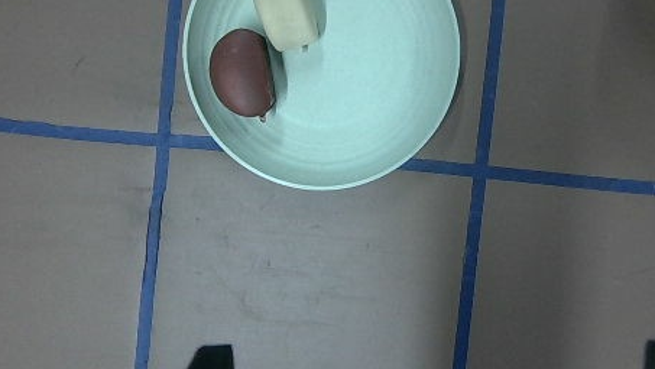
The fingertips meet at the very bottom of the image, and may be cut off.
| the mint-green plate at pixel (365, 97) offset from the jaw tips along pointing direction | 34.9 cm |
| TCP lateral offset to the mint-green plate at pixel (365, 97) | 2.6 cm left |
